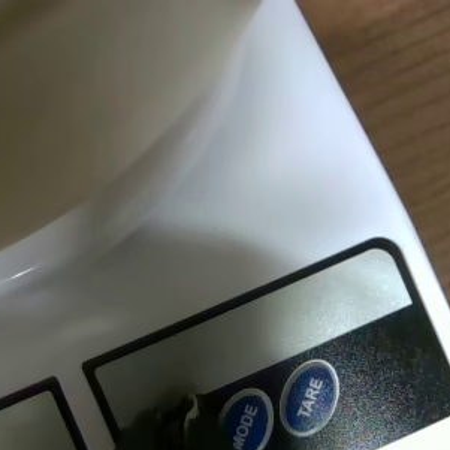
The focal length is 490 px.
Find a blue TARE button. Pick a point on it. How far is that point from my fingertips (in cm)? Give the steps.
Where the fingertips would meet: at (174, 442), depth ≈ 9.5 cm
Blue TARE button: at (311, 389), depth ≈ 9.7 cm
Ahead = object depth - fingertip depth = 9.7 - 9.5 = 0.2 cm
Right of the fingertips ≈ 2.8 cm
Down from the fingertips ≈ -1.0 cm
Distance = √(ahead² + right² + down²) = √(0.2² + 2.8² + (-1.0)²) = 3.0 cm
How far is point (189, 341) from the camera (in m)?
0.097
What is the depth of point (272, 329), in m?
0.098
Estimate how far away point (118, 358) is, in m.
0.097
